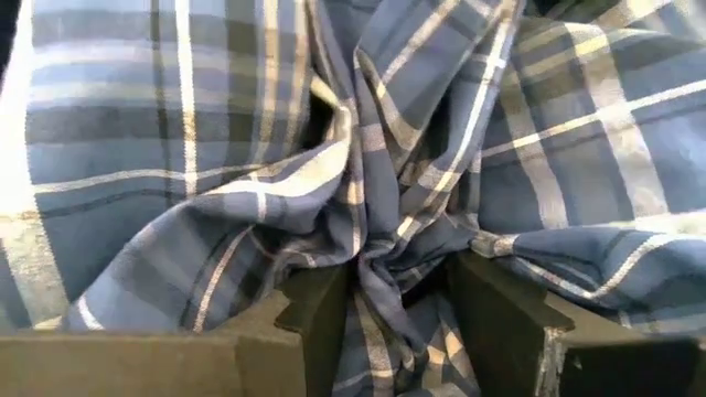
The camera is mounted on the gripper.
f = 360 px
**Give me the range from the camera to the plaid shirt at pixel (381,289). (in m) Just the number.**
0.088

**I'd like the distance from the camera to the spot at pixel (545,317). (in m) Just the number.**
0.061

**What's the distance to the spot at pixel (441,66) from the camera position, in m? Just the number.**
0.082

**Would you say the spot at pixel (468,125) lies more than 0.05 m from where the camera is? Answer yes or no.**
Yes.

